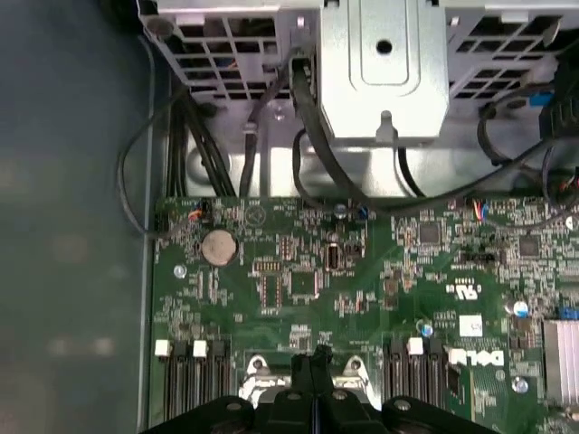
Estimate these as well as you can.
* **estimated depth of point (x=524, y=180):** 22.5 centimetres.
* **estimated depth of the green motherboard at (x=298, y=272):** 21.1 centimetres.
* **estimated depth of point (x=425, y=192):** 22.6 centimetres.
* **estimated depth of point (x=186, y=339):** 20.8 centimetres.
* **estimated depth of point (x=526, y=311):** 19.7 centimetres.
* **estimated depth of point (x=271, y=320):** 20.9 centimetres.
